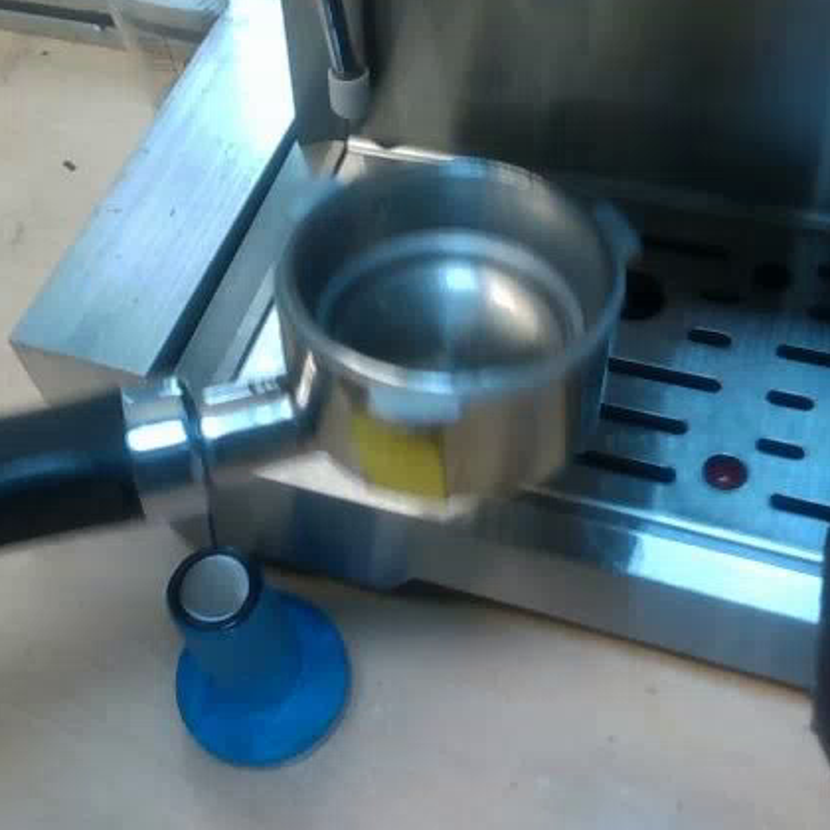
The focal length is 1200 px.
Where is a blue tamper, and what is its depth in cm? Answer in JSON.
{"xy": [255, 661], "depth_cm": 31.4}
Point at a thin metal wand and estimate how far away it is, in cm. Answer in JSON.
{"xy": [334, 22], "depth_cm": 35.6}
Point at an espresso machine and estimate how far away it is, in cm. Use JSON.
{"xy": [661, 60], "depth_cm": 34.1}
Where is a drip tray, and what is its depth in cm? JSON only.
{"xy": [779, 394], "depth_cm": 33.1}
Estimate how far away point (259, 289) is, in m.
0.377
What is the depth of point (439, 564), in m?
0.340
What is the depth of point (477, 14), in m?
0.351
